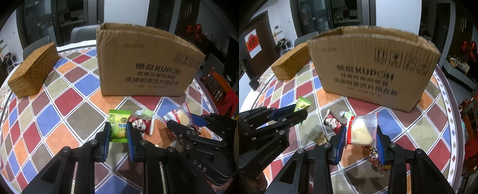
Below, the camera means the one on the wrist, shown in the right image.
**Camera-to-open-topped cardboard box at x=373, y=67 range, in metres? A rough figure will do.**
0.14

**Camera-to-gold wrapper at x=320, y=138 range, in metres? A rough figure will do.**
0.17

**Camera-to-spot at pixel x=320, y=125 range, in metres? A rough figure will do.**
0.19

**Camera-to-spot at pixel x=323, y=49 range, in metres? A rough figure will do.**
0.13

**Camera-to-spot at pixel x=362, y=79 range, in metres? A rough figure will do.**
0.17

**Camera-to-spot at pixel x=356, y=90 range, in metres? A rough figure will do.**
0.20

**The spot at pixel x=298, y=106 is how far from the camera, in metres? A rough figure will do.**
0.13

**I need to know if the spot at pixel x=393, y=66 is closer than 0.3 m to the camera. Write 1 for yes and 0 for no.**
1

